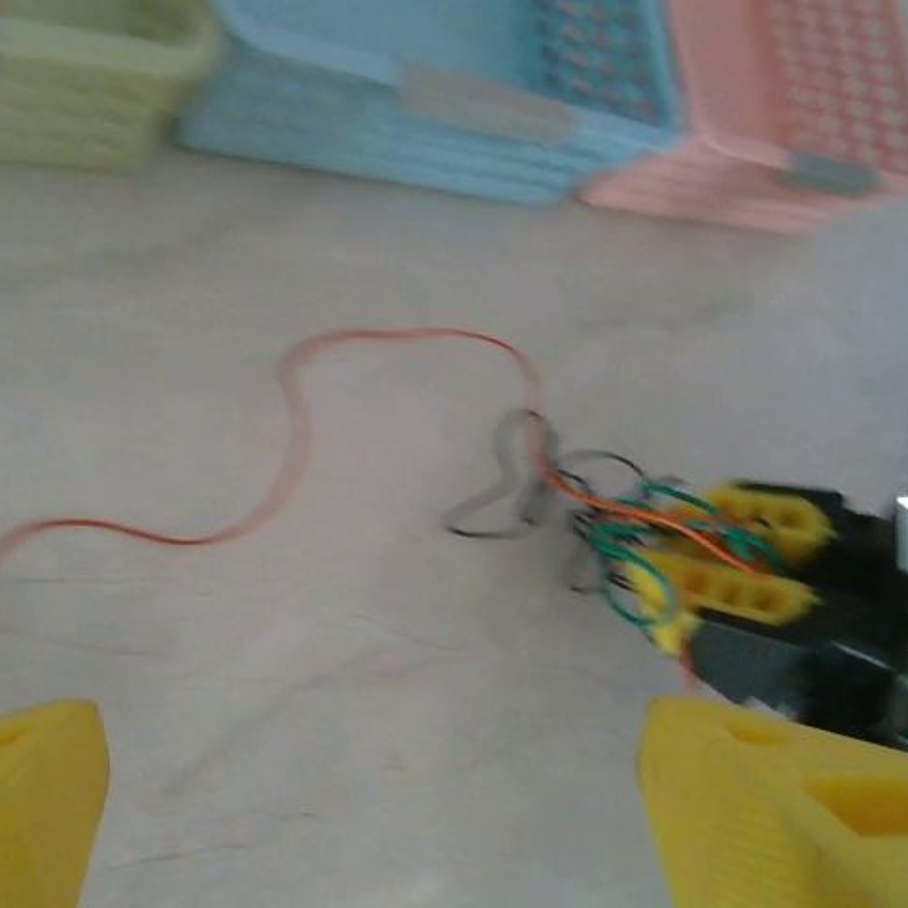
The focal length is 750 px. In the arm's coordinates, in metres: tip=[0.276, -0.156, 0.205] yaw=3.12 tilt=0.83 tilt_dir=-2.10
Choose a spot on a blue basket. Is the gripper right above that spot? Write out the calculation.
Blue basket: pixel (492, 99)
Spot straight below the gripper: (107, 679)
Gap right in the image ≈ 0.101 m
Gap up in the image ≈ 0.201 m
Image right, in the arm's axes = (cos(yaw), sin(yaw)) = (cos(3.12), sin(3.12)) = (-1.000, 0.022)
Image up, in the arm's axes = (-sin(yaw), cos(yaw)) = (-0.022, -1.000)
Move = gap right × image right + gap up × image up = 0.101 × (-1.000, 0.022) + 0.201 × (-0.022, -1.000) = (-0.105, -0.199) m
Goal = tip + move = (0.276, -0.156) + (-0.105, -0.199) = (0.171, -0.355) m
Distance to move = √((-0.105)² + (-0.199)²) = 0.225 m
Lined up (within 0.02 m)? 0.225 ≥ 0.02, so no
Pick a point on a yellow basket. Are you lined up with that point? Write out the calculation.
Yellow basket: pixel (70, 84)
Spot straight below the gripper: (107, 679)
Gap right in the image ≈ -0.036 m
Gap up in the image ≈ 0.174 m
Image right, in the arm's axes = (cos(yaw), sin(yaw)) = (cos(3.12), sin(3.12)) = (-1.000, 0.022)
Image up, in the arm's axes = (-sin(yaw), cos(yaw)) = (-0.022, -1.000)
Move = gap right × image right + gap up × image up = -0.036 × (-1.000, 0.022) + 0.174 × (-0.022, -1.000) = (0.032, -0.175) m
Goal = tip + move = (0.276, -0.156) + (0.032, -0.175) = (0.308, -0.331) m
Distance to move = √(0.032² + (-0.175)²) = 0.178 m
Lined up (within 0.02 m)? 0.178 ≥ 0.02, so no
